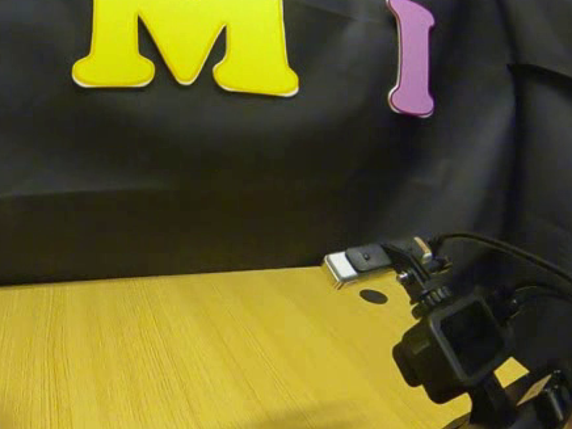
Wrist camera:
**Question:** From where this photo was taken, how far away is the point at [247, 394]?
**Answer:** 407 millimetres.

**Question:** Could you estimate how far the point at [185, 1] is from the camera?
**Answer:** 551 millimetres.

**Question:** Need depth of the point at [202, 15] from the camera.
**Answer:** 567 millimetres.

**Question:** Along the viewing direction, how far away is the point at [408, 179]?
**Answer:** 833 millimetres.

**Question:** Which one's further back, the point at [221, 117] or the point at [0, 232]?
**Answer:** The point at [221, 117].

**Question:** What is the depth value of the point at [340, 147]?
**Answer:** 730 millimetres.

